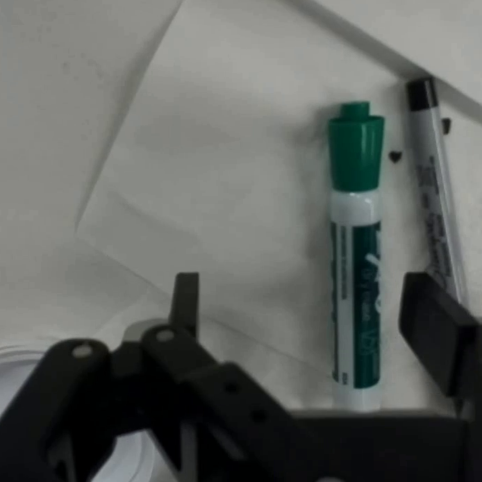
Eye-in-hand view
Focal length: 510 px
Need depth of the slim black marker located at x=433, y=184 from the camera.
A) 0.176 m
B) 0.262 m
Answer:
A
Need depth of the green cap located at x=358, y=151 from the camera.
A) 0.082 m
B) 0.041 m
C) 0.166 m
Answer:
C
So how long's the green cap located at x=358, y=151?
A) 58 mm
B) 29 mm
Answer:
B
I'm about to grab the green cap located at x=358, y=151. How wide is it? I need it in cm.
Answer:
1.7 cm
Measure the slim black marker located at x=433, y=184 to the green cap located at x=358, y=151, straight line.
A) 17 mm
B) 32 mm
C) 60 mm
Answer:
B
